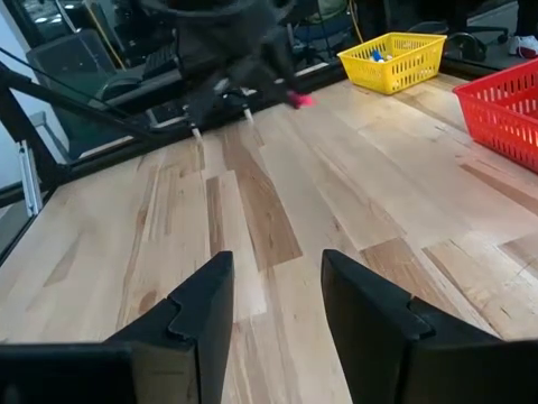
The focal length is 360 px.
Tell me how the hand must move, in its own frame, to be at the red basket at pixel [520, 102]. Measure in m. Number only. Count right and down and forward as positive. [0.283, -0.019, 0.304]
